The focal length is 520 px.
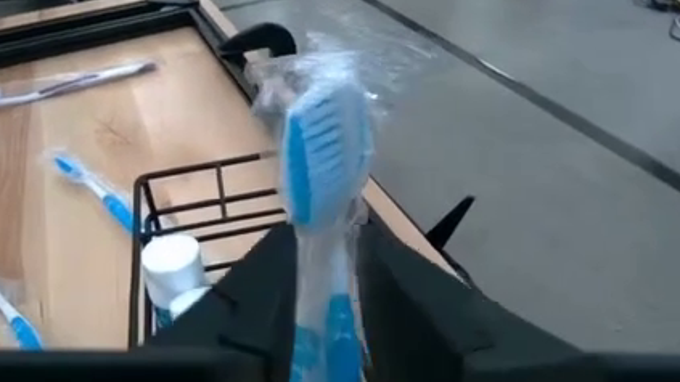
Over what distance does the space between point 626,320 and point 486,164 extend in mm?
629

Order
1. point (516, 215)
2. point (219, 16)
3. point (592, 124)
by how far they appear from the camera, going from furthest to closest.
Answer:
point (592, 124) > point (516, 215) > point (219, 16)

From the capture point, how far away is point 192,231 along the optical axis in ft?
1.128

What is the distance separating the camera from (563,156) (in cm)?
181.2

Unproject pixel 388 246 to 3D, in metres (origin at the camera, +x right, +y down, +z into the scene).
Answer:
(0.008, 0.010, 0.094)

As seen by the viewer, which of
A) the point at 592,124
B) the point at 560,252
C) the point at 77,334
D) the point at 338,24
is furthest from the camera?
the point at 338,24

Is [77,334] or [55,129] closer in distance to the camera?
[77,334]

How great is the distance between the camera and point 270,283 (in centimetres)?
7.7

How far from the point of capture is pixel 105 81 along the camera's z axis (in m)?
0.513

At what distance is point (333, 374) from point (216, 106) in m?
0.389

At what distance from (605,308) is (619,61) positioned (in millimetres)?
1388

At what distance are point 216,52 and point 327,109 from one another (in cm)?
46.9

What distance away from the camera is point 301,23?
8.886ft

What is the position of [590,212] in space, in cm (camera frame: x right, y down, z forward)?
(71.3, 5.8, 160.2)

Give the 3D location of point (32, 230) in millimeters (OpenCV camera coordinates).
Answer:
(-215, 28, 345)

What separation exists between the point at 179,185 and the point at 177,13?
1.036 ft

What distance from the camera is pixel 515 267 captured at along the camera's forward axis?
1443 millimetres

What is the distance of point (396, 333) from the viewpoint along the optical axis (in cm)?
8.3

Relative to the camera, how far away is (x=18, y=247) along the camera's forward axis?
0.331 metres

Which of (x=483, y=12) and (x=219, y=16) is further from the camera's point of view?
(x=483, y=12)

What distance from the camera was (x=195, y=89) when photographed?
1.625 feet

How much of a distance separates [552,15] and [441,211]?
164.2cm
